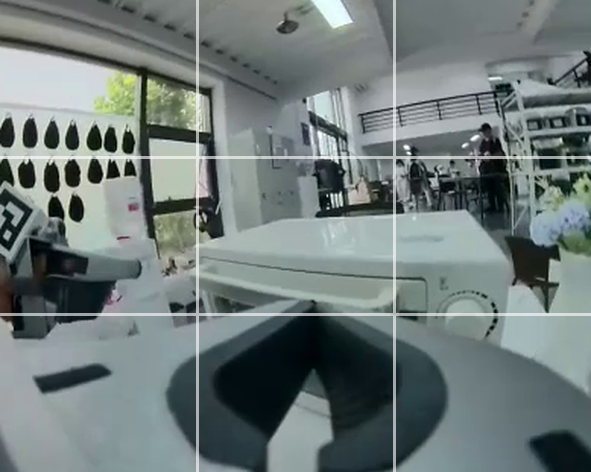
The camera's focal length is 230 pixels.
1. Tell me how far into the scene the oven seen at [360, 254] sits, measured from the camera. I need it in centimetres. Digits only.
23
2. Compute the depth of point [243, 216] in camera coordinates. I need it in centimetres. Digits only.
271
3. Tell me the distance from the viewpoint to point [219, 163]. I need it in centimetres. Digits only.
282
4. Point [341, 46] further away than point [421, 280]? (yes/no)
yes
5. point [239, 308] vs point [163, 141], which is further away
point [163, 141]
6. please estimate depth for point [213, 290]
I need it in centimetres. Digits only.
29
